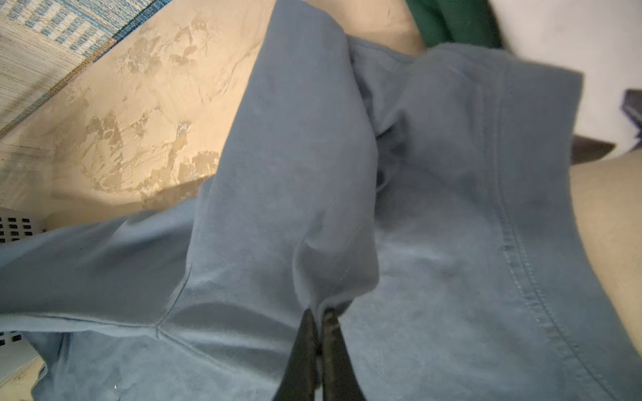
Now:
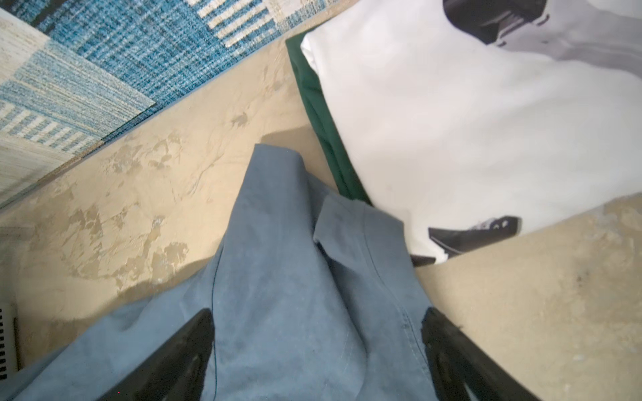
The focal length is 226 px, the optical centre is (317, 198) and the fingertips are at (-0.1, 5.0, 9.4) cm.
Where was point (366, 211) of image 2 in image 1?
[513, 63]
